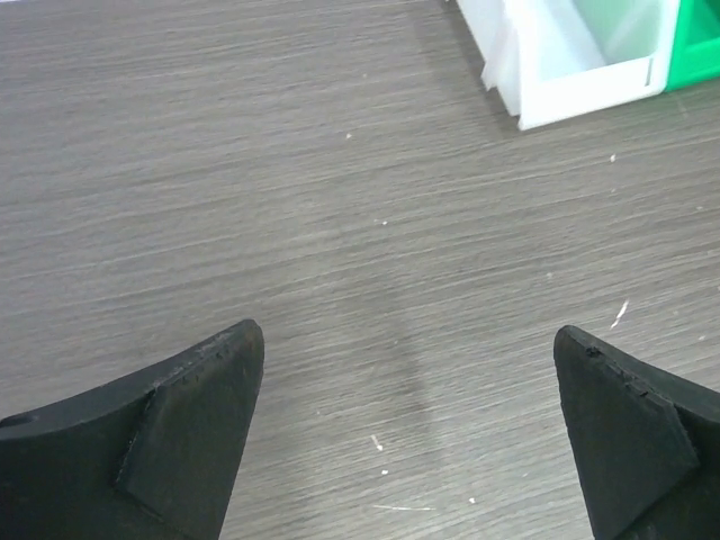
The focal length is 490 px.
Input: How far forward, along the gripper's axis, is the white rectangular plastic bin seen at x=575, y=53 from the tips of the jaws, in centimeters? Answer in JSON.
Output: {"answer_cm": 31.1}
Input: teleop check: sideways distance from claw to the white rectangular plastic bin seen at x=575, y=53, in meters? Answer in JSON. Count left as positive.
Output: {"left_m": -0.135}
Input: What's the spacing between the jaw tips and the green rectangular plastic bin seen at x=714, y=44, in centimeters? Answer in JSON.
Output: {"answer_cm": 36.1}
